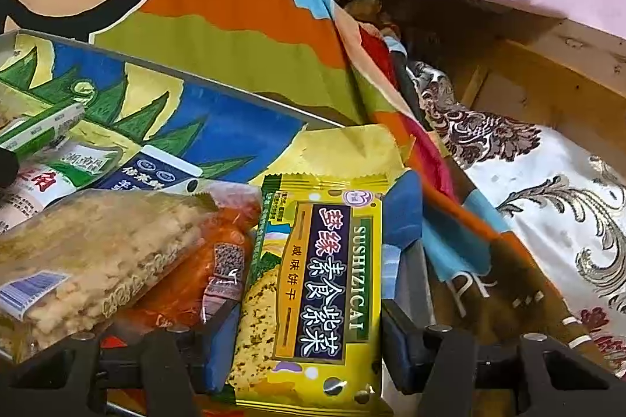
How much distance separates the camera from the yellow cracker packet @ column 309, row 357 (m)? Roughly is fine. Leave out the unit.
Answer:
0.12
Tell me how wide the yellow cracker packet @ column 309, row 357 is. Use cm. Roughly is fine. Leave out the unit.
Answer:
4
